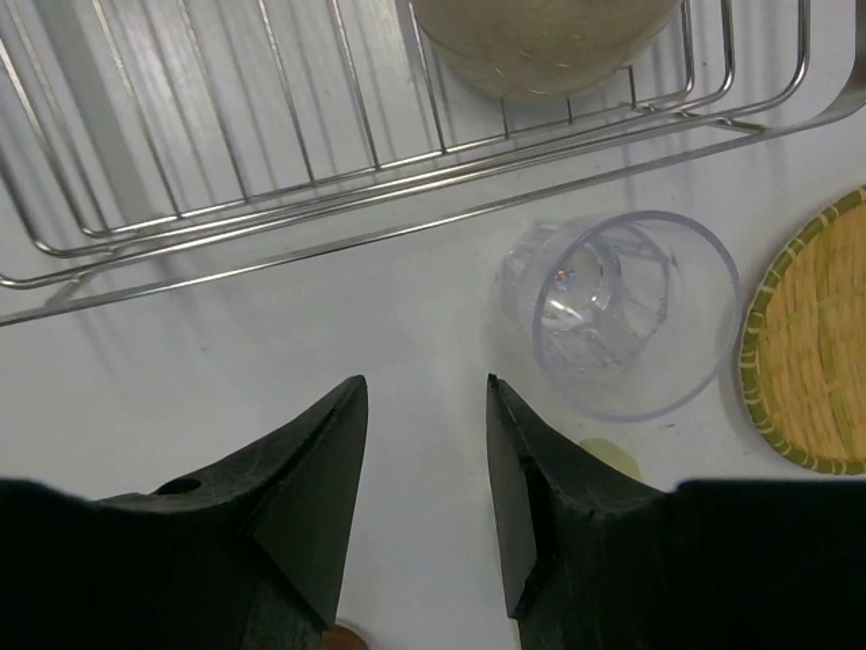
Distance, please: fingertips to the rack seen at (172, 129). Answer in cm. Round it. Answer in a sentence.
The rack is located 19 centimetres from the end effector's fingertips.
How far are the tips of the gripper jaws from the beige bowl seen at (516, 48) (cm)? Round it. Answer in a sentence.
From the fingertips, the distance to the beige bowl comes to 13 centimetres.
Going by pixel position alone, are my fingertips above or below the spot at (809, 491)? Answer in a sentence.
The fingertips appear above the spot at (809, 491) in the photo.
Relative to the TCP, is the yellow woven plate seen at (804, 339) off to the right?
Yes
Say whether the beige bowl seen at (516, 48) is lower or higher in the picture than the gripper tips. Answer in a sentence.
In the picture, the beige bowl seen at (516, 48) appears higher than the gripper tips.
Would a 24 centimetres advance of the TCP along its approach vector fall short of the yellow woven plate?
No
